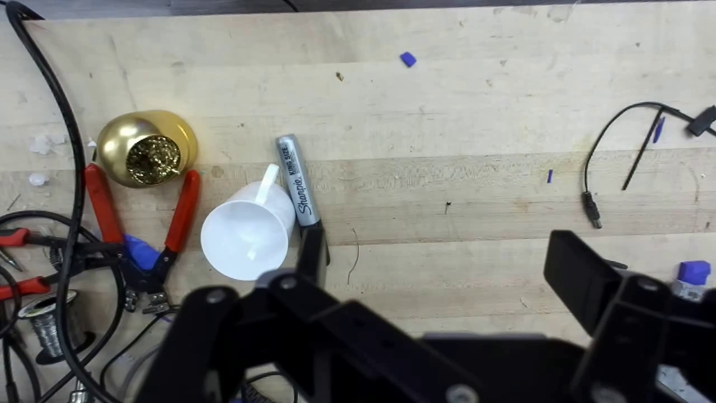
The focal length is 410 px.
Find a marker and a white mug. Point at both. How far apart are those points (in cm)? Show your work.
Marker: at (297, 182), depth: about 39.4 cm
White mug: at (246, 240), depth: about 34.4 cm
Gap in the image plane: about 6.2 cm
Depth gap = 39.4 - 34.4 = 5.0 cm
Total distance = sqrt(gap in the image plane^2 + depth gap^2) = sqrt(6.2^2 + 5.0^2) = 8.0 cm
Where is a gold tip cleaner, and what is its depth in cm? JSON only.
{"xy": [148, 148], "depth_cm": 34.6}
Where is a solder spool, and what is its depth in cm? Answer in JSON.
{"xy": [47, 324], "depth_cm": 40.8}
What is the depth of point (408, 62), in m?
0.385
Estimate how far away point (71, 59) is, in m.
0.378
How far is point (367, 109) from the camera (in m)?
0.396
